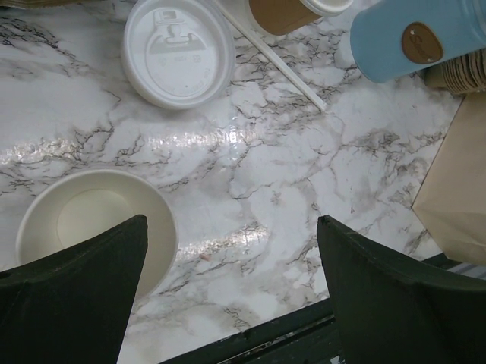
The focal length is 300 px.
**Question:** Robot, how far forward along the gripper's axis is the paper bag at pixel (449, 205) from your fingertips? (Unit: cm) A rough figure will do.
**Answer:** About 18 centimetres, forward only.

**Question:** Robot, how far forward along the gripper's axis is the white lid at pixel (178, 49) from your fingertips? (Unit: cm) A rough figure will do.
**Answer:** About 17 centimetres, forward only.

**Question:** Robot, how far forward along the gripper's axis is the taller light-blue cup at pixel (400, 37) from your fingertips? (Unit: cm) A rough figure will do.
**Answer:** About 28 centimetres, forward only.

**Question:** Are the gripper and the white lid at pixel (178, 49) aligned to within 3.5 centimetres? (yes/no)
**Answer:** No.

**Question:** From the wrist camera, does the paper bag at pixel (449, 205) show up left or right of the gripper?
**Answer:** right

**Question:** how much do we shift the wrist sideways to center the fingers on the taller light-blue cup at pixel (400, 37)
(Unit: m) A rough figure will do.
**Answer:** 0.19 metres right, more or less.

